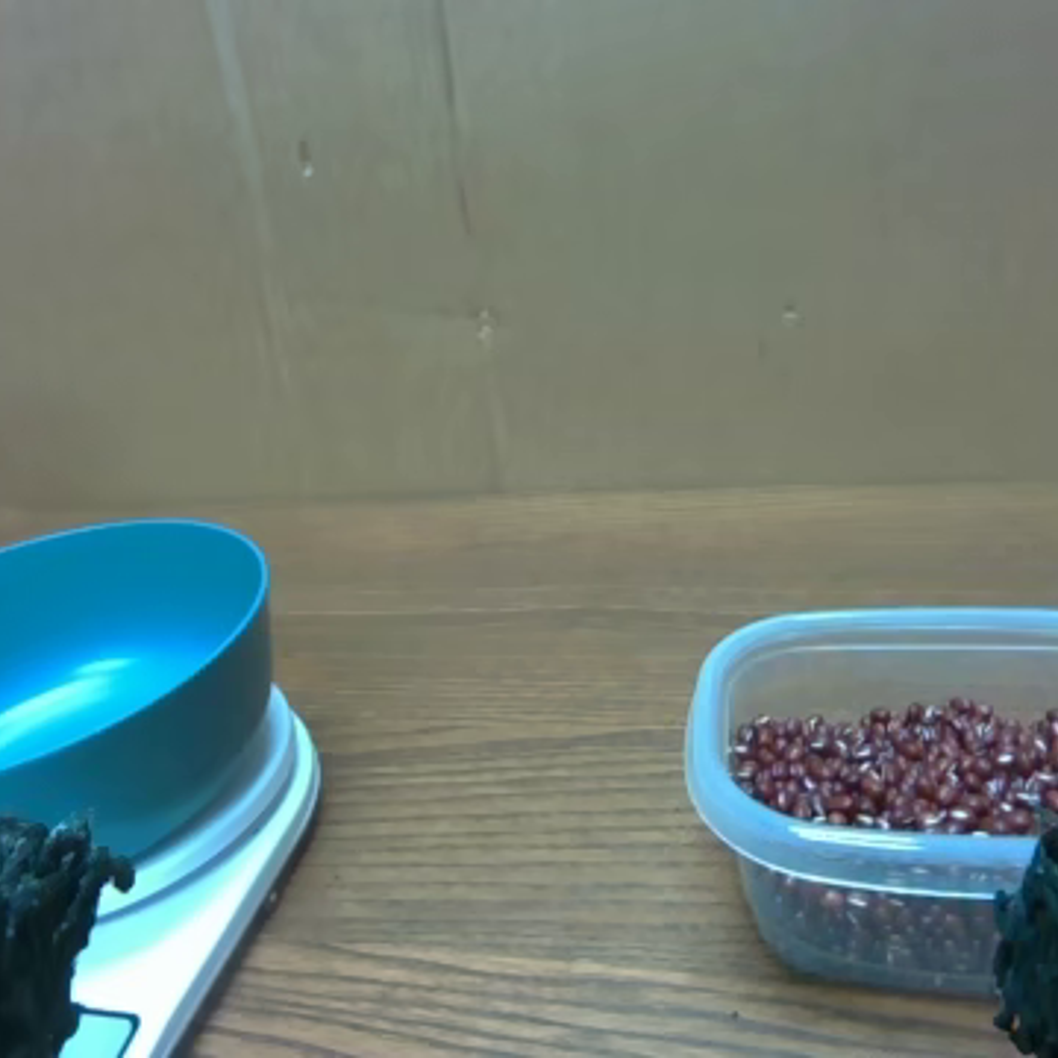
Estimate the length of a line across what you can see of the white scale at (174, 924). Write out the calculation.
Actual span ≈ 4.3 cm
Edges: (144, 855), (252, 927)
Span in pixels = √((252 − 144)² + (927 − 855)²) = 130 px
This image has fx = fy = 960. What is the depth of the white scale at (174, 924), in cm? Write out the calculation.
Distance from the camera = focal length × actual span ÷ span in pixels = 960 × 4.3 ÷ 130 = 31.8 cm
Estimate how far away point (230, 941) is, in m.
0.309
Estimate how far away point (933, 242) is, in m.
0.541
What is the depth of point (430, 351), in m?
0.625
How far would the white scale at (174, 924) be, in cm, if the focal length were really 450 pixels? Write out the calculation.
Distance from the camera = focal length × actual span ÷ span in pixels = 450 × 4.3 ÷ 130 = 14.9 cm
